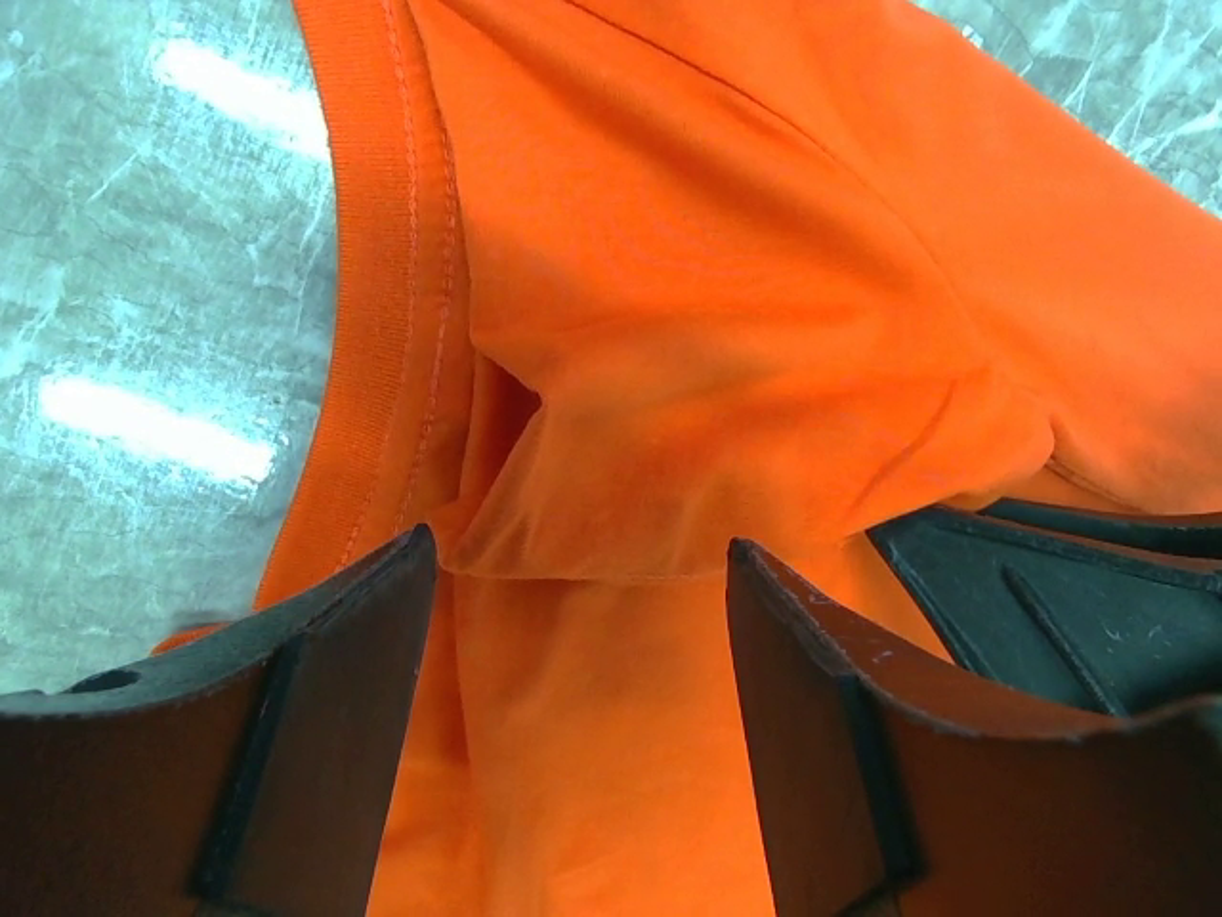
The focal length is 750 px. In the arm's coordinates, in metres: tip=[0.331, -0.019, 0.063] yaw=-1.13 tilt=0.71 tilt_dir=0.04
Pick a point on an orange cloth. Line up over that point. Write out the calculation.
Orange cloth: at (701, 272)
Going straight down, the gripper lands at: (546, 511)
Offset right in the image ≈ 0.042 m
Offset up in the image ≈ 0.056 m
Image right, in the arm's axes = (cos(yaw), sin(yaw)) = (cos(-1.13), sin(-1.13)) = (0.427, -0.904)
Image up, in the arm's axes = (-sin(yaw), cos(yaw)) = (0.904, 0.427)
Move = offset right × image right + offset up × image up = 0.042 × (0.427, -0.904) + 0.056 × (0.904, 0.427) = (0.069, -0.014) m
Target = tip + move = (0.331, -0.019) + (0.069, -0.014) = (0.400, -0.033) m
Distance to move = √(0.069² + (-0.014)²) = 0.070 m
Lined up to begin with (within 0.02 m)? 0.070 ≥ 0.02, so no
